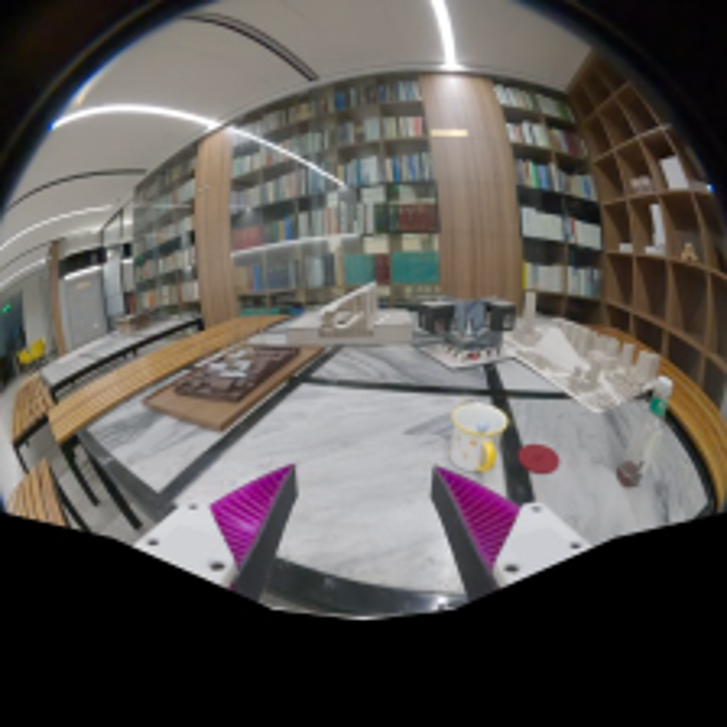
Input: When you look at this picture and think about how far things are from the camera, which would you say is nearer, the grey marbled table seen at (358,439) or the spot at (576,196)? Reply in plain English.
Output: That's the grey marbled table seen at (358,439).
Input: From this vantage point, how far off is the spot at (365,254), in centimetres? No need to be exact. Reply in plain English.
Output: Its depth is about 252 cm.
